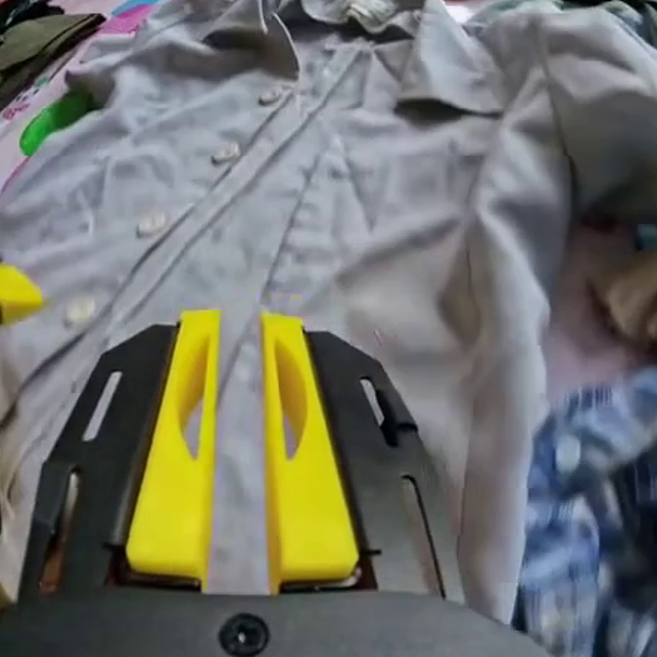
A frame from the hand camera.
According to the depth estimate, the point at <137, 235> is 291 mm from the camera.
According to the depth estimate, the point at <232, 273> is 267 mm from the camera.
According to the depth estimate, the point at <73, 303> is 268 mm from the camera.
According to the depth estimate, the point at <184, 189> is 311 mm from the camera.
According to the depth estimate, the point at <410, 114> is 313 mm from the camera.
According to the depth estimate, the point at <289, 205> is 288 mm from the camera.
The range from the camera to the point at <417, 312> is 239 mm.
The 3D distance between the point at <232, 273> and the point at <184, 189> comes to 102 mm.
